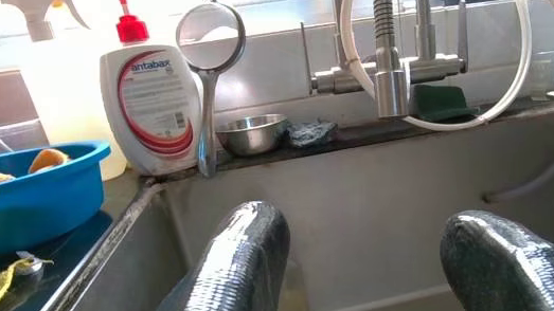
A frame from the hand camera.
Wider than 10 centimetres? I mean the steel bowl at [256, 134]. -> No.
